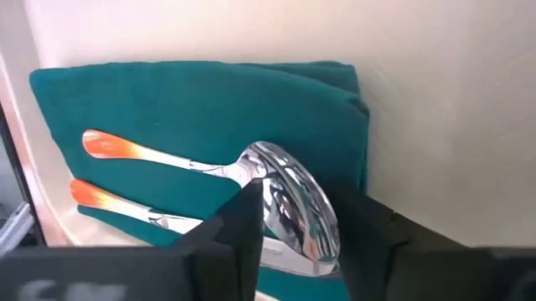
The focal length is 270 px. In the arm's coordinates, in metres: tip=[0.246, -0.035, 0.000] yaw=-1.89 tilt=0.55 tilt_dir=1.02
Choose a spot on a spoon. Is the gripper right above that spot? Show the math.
Spoon: pixel (289, 205)
Where the gripper would land: (293, 196)
Gap right in the picture ≈ 0.003 m
Gap up in the picture ≈ 0.001 m
Picture right, in the arm's axes = (cos(yaw), sin(yaw)) = (cos(-1.89), sin(-1.89)) = (-0.314, -0.949)
Picture up, in the arm's axes = (-sin(yaw), cos(yaw)) = (0.949, -0.314)
Move = gap right * picture right + gap up * picture up = 0.003 * (-0.314, -0.949) + 0.001 * (0.949, -0.314) = (0.000, -0.003) m
New position = tip + move = (0.246, -0.035) + (0.000, -0.003) = (0.246, -0.038) m
Distance to move = sqrt(0.000^2 + (-0.003)^2) = 0.003 m
Lined up (within 0.02 m)? 0.003 < 0.02, so yes
